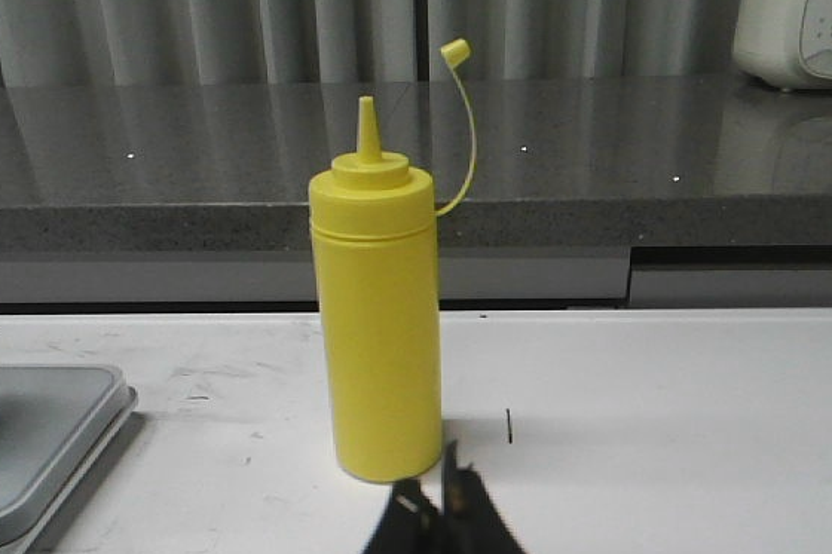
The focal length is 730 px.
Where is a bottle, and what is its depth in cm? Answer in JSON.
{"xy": [375, 201], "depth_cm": 32.8}
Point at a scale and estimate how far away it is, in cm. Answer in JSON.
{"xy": [18, 471], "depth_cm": 37.0}
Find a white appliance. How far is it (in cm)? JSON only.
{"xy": [801, 40], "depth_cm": 83.5}
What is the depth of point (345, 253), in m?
0.34
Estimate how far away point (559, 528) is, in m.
0.37
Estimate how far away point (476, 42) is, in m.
1.04
